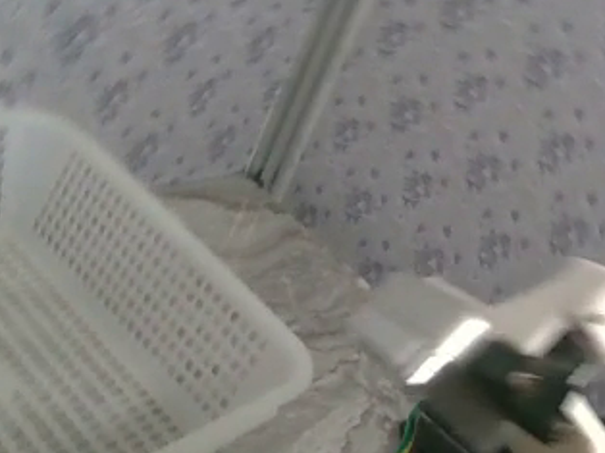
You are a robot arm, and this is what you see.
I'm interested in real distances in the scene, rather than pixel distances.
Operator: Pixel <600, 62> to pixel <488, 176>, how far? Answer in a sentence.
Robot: The estimated distance from pixel <488, 176> to pixel <600, 62> is 6.6 in.
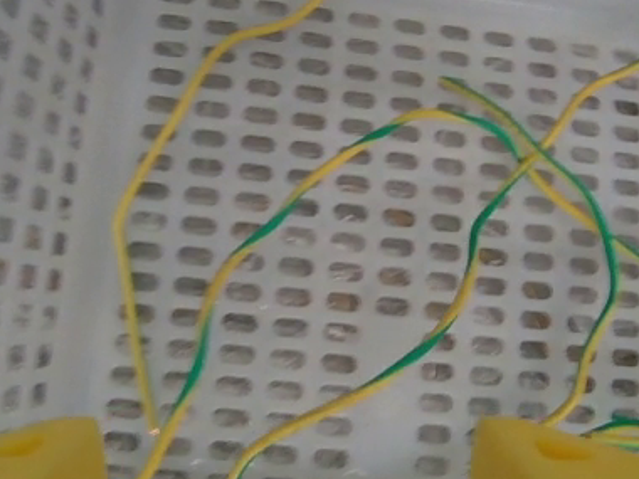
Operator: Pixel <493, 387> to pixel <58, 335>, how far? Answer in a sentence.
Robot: The estimated distance from pixel <58, 335> to pixel <493, 387> is 5.2 in.
